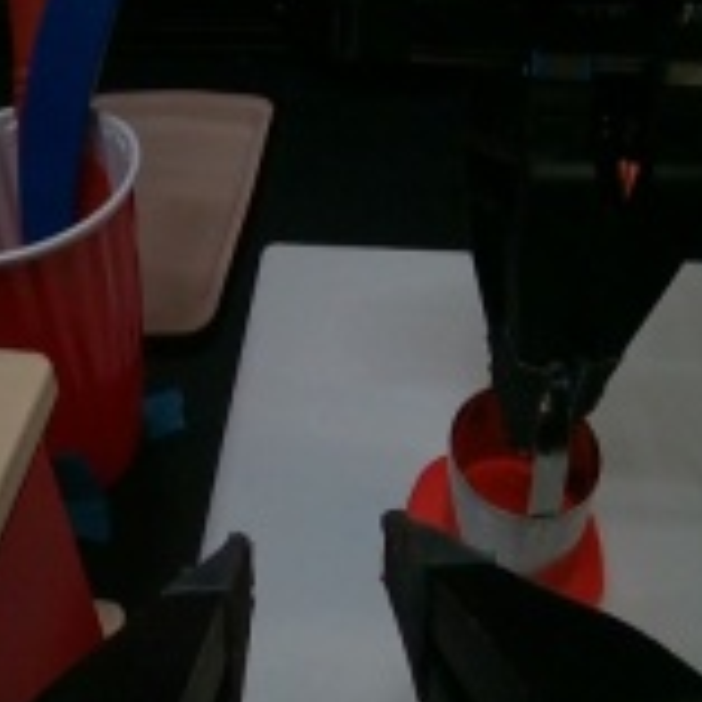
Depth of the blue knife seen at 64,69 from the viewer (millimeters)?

282

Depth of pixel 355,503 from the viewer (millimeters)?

298

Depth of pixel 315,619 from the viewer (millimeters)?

264

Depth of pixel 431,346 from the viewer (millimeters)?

359

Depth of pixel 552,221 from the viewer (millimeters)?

192

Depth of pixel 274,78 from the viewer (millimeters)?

552

